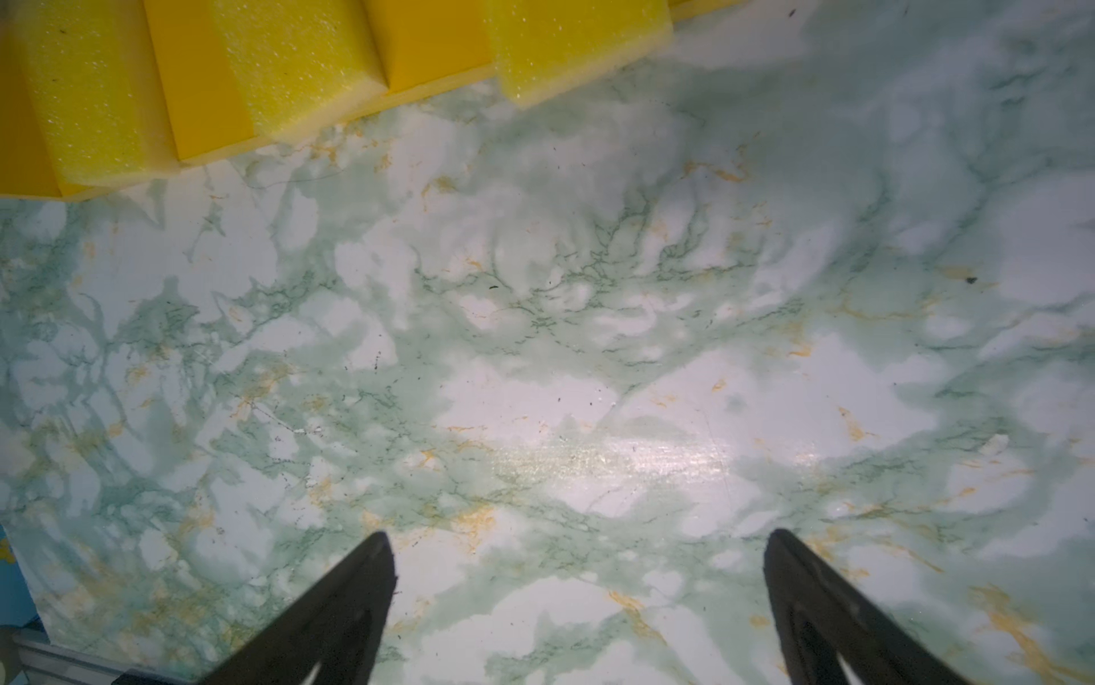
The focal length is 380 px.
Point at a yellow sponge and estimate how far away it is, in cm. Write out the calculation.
Pixel: (298, 46)
Opposite edges: (235, 77), (368, 26)
Apparent span = √((368 - 235)² + (77 - 26)²) = 142 px
True span ≈ 7.2 cm
Distance = focal length × true span / apparent span = 380 × 7.2 / 142 = 19.3 cm
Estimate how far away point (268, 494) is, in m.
0.28
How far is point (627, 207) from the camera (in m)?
0.18
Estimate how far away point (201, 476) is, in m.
0.30
